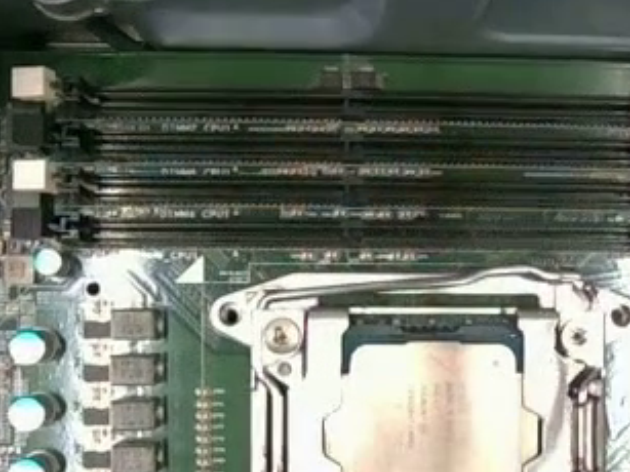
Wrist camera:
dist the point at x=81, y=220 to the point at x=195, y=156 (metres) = 0.030
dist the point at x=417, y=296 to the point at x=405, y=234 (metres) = 0.015
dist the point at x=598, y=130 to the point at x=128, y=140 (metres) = 0.112
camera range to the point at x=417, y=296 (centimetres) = 19.2
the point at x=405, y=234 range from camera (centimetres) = 19.4
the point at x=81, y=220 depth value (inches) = 7.4
